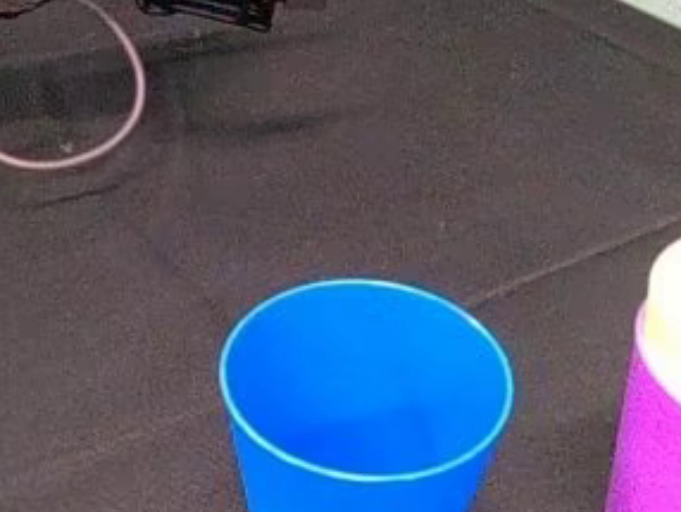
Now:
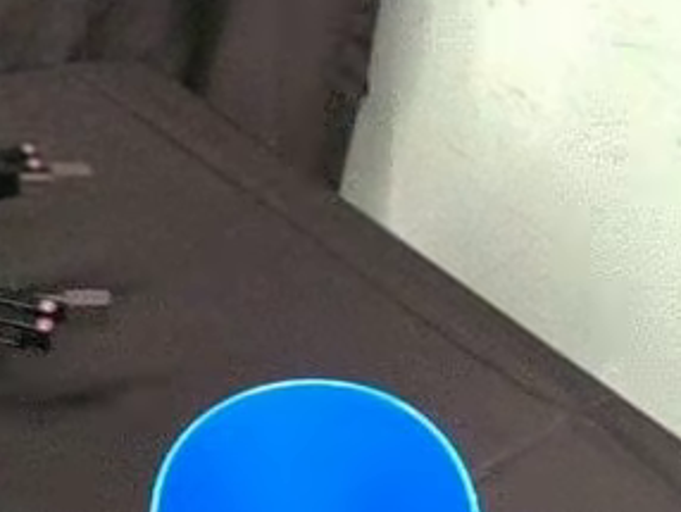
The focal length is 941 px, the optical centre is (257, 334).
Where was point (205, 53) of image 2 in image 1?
out of view
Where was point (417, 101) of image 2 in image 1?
out of view
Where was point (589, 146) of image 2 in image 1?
out of view
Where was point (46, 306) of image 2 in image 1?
out of view
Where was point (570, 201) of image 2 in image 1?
out of view
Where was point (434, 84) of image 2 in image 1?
out of view
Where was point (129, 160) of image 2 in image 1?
out of view
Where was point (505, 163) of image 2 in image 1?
out of view
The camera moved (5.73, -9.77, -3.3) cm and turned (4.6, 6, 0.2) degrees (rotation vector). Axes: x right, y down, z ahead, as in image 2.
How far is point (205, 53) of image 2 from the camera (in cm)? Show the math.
Same point in image 1: out of view, so can't triangulate
Estimated depth ≈ 91.1 cm
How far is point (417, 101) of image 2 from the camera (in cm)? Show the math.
Same point in image 1: out of view, so can't triangulate
Estimated depth ≈ 99.0 cm
